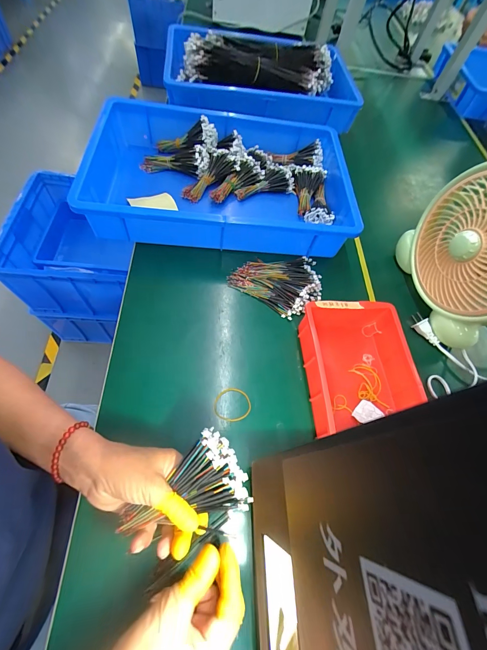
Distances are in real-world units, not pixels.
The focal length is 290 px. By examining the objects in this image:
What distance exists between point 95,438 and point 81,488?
0.044m

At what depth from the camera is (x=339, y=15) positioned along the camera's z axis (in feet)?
3.190

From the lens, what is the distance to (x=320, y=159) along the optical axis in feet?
2.001

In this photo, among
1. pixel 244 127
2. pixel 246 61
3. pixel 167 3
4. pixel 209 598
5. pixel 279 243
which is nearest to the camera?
pixel 209 598

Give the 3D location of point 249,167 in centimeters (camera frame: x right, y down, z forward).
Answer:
(1.2, -31.7, 57.8)

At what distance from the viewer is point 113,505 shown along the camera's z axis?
0.271 metres

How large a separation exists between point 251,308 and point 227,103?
45.8cm

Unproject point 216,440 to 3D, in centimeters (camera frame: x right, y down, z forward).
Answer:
(-2.8, 12.1, 30.0)

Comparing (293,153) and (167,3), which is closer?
(293,153)

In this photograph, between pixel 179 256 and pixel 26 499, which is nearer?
pixel 26 499

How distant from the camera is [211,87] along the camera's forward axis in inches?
24.24

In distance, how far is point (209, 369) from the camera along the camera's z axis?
39.4 centimetres

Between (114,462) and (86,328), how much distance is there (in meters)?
0.954

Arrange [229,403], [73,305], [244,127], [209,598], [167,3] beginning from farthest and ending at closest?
[167,3]
[73,305]
[244,127]
[229,403]
[209,598]

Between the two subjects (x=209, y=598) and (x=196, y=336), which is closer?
(x=209, y=598)

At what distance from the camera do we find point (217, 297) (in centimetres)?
45.1

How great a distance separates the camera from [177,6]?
0.954 metres

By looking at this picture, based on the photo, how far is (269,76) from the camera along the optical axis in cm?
69.2

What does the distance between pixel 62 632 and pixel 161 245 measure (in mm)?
471

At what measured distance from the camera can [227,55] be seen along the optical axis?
0.628 meters

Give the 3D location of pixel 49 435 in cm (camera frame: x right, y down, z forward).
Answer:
(-19.1, 10.9, 28.3)

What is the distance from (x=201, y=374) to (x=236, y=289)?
15.2 cm

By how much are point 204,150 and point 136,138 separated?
142mm
